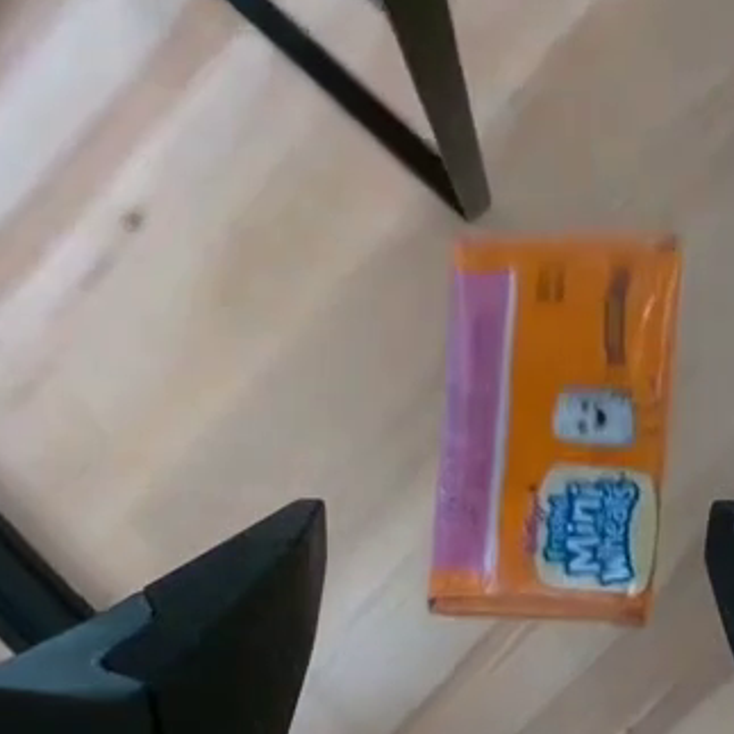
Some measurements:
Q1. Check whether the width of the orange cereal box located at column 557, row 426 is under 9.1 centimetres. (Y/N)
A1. Y

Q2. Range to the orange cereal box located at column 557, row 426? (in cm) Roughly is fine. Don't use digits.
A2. thirteen centimetres

